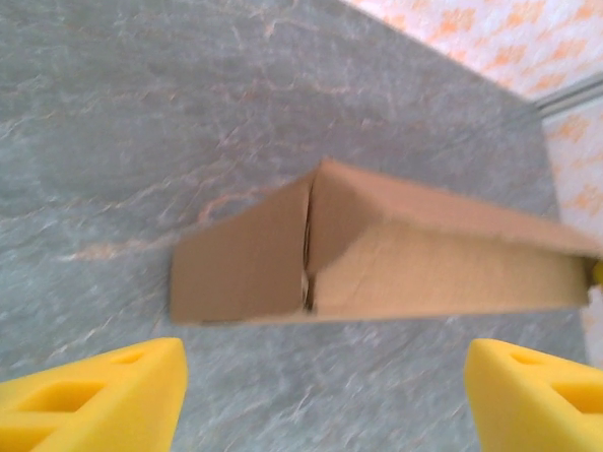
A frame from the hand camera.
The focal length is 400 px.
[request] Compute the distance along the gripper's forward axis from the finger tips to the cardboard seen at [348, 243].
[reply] About 5.1 centimeters.
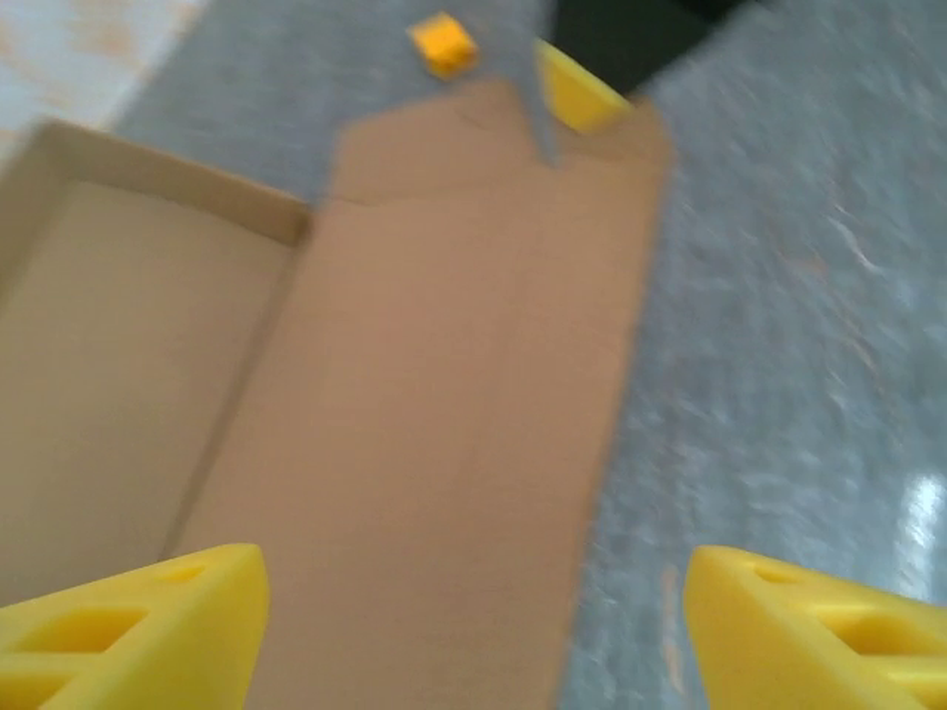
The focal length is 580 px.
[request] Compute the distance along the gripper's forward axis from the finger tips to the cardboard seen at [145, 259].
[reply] About 28.0 centimeters.
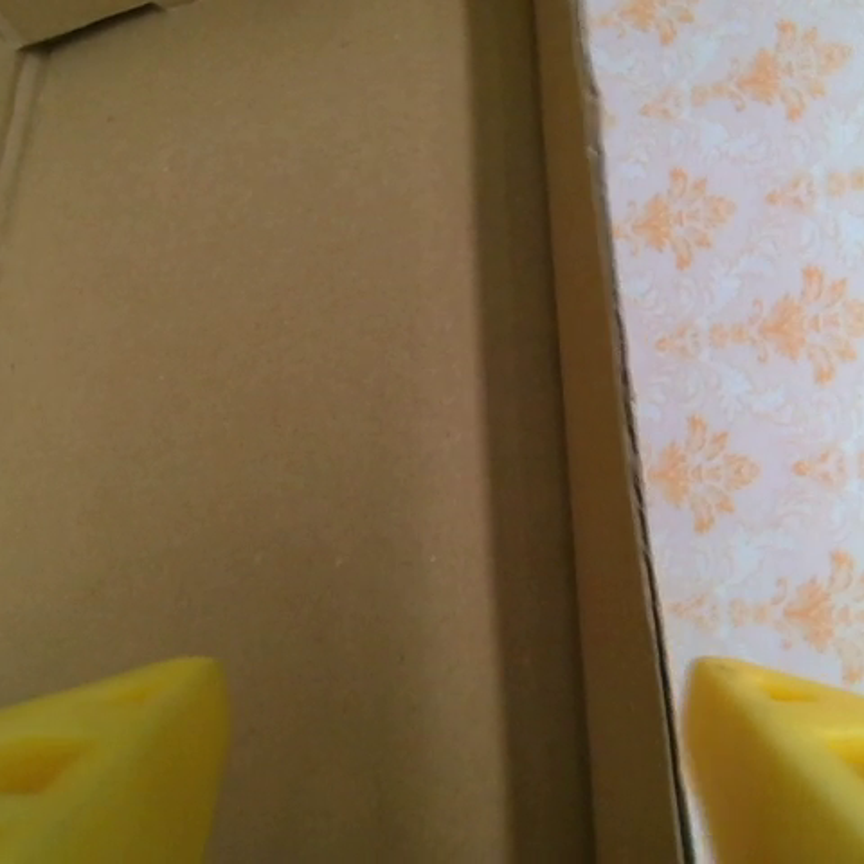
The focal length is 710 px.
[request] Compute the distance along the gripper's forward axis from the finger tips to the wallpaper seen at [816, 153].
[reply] About 32.1 centimeters.
